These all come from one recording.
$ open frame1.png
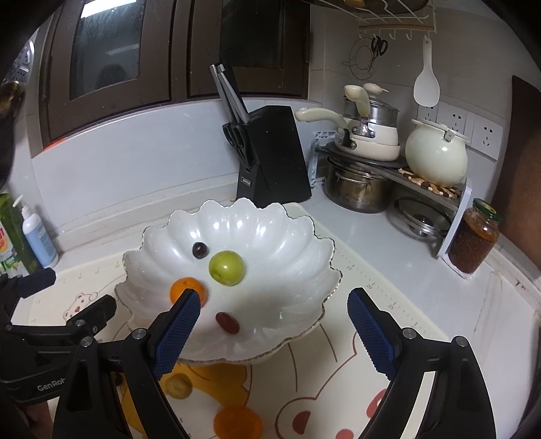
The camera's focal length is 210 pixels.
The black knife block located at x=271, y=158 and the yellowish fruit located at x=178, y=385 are 40.5 centimeters apart.
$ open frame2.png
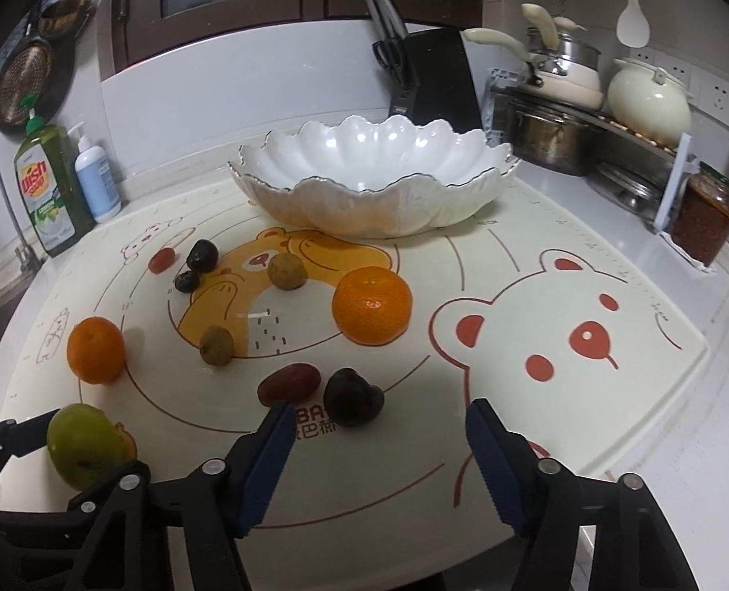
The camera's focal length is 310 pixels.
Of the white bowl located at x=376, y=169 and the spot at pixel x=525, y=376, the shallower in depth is the spot at pixel x=525, y=376.
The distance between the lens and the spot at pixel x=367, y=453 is 13.2 centimeters.
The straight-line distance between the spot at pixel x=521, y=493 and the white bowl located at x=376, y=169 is 38.8 centimeters.
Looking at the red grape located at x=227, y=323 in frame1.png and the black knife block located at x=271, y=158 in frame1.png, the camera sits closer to the red grape.
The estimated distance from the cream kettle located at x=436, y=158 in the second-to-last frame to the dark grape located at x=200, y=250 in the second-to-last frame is 47.9 centimeters.
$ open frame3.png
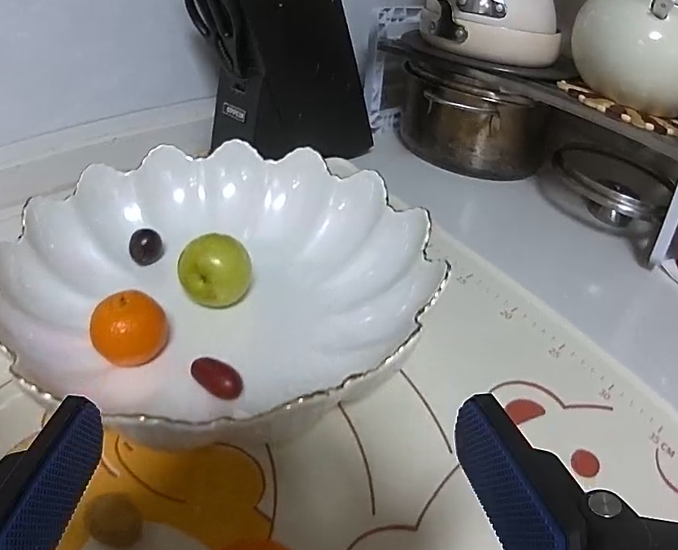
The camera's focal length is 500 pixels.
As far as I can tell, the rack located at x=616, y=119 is 40.2 centimeters from the camera.
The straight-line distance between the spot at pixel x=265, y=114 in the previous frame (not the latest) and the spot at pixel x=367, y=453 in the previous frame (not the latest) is 54.6 centimeters.
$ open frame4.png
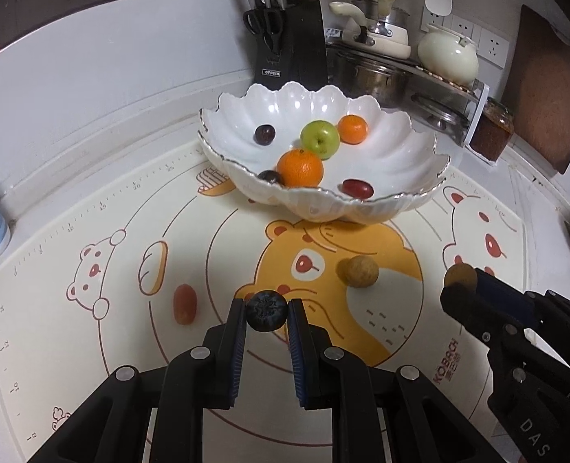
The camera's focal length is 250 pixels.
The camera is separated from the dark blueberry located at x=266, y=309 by 11.5 centimeters.
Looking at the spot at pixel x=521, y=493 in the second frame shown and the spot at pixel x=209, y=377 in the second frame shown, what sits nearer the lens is the spot at pixel x=521, y=493 in the second frame shown.
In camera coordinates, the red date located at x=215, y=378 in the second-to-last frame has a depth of 26.4 centimeters.
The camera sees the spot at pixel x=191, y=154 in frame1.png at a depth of 42.3 centimeters.
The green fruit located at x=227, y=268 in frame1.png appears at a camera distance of 26.5 centimeters.
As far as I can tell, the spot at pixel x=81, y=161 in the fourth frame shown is 27.6 centimeters from the camera.
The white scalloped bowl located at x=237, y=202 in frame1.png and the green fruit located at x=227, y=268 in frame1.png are 14.2 centimeters apart.
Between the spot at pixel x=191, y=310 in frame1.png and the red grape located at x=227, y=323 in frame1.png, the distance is 13.6 centimeters.
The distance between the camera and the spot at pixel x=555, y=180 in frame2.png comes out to 42.4 centimeters.
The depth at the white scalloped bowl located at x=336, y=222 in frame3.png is 38.4 centimeters.
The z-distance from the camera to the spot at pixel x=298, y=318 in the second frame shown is 20.1 centimeters.
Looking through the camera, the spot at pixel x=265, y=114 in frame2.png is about 46.7 centimeters away.
